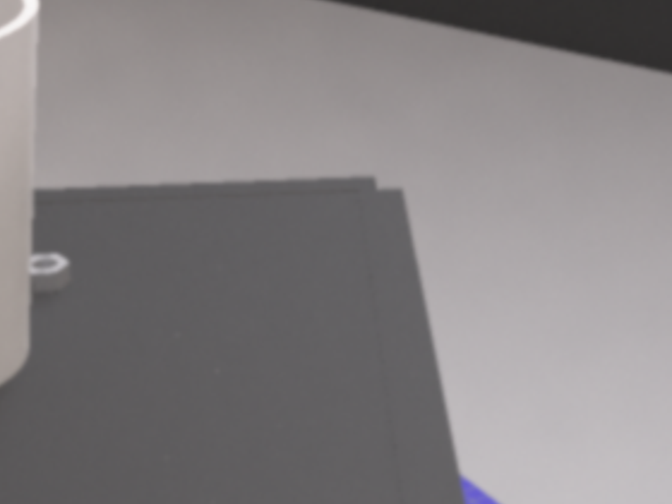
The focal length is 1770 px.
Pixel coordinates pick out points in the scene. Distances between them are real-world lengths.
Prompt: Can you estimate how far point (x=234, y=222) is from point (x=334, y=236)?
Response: 0.036m

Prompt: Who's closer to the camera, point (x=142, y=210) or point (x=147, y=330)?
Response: Point (x=147, y=330)

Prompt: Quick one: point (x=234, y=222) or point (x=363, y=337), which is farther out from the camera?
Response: Point (x=234, y=222)

